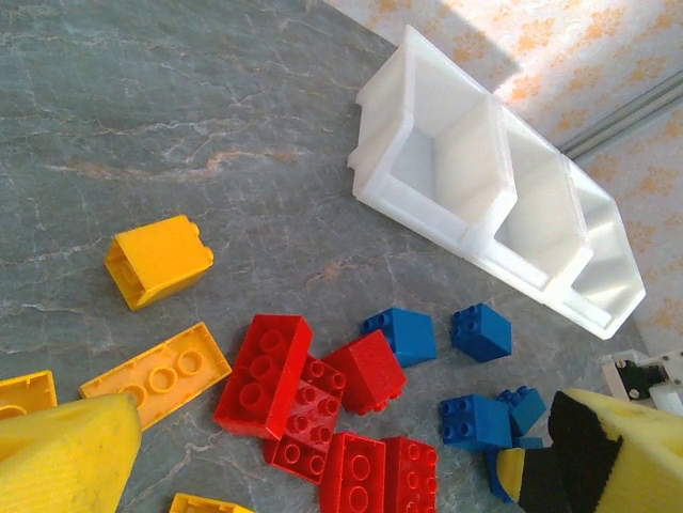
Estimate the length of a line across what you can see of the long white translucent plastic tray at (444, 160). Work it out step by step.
Physical size ≈ 38.2 cm
Opposite edges: (360, 92), (628, 315)
Apparent size = sqrt((628 - 360)^2 + (315 - 92)^2) = 349 px
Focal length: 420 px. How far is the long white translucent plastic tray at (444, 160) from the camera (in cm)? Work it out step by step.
Depth = focal length * physical size / apparent size = 420 * 38.2 / 349 = 46.0 cm
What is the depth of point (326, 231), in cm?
32.6
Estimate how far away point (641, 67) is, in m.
0.652
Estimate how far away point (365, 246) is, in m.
0.346
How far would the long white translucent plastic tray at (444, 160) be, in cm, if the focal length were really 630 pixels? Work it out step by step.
Depth = focal length * physical size / apparent size = 630 * 38.2 / 349 = 69.0 cm
